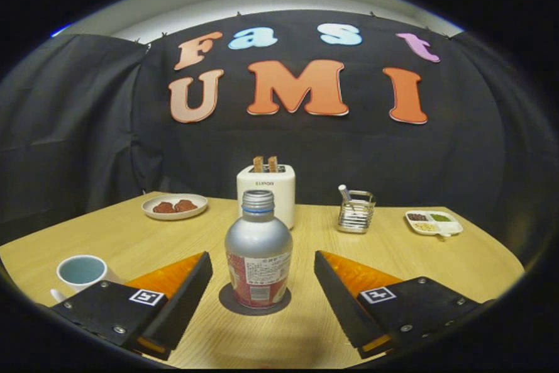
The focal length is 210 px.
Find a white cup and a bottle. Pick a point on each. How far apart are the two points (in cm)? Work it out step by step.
White cup: at (93, 270), depth ≈ 19.5 cm
Bottle: at (258, 241), depth ≈ 19.1 cm
Gap in the image plane ≈ 24.5 cm
Depth gap = 19.5 - 19.1 = 0.4 cm
Straight-line distance = sqrt(gap in the image plane^2 + depth gap^2) = sqrt(24.5^2 + 0.4^2) = 24.5 cm
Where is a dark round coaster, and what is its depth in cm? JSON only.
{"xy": [227, 300], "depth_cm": 25.0}
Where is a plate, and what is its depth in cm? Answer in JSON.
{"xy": [171, 197], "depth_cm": 68.6}
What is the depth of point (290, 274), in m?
0.32
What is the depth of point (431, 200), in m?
0.63
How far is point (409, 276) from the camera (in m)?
0.26
